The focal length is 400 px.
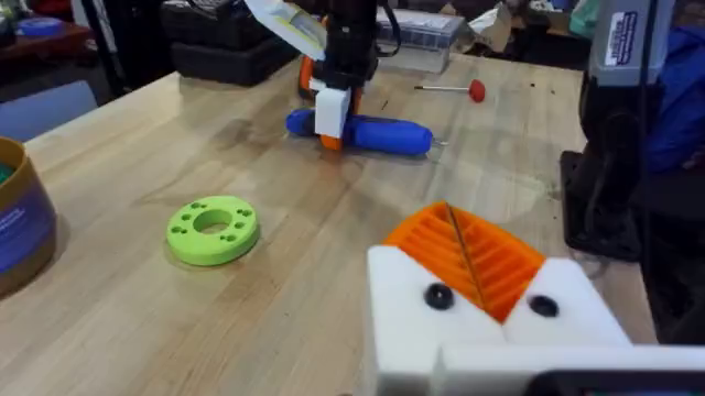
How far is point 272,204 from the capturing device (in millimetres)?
461

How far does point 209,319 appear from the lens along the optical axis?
33.5 centimetres

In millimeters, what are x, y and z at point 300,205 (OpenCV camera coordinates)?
(-57, 4, 460)

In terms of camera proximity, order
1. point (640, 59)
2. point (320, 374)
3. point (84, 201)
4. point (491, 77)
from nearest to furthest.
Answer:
point (320, 374)
point (640, 59)
point (84, 201)
point (491, 77)

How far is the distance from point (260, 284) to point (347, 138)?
256 mm

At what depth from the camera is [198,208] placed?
41.7 centimetres

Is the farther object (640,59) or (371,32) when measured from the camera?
(371,32)

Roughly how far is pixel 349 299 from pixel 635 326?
0.801 ft

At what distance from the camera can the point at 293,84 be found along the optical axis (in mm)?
744

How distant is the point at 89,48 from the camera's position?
5.206ft

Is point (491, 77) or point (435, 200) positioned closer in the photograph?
point (435, 200)

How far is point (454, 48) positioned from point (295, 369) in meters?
0.84

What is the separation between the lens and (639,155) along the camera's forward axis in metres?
0.38

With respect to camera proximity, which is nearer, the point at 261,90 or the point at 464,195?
the point at 464,195

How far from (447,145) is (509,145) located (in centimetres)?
9.1

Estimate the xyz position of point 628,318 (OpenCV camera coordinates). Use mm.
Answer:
(243, 101, 349)

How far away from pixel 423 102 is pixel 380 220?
13.14 inches

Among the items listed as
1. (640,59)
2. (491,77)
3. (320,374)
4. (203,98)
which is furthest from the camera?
(491,77)

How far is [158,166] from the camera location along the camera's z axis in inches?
20.26

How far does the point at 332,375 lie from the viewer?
0.982 feet

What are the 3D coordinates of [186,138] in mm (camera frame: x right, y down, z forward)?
(-234, -92, 576)

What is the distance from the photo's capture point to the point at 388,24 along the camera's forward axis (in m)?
0.79

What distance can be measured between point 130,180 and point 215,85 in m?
0.31
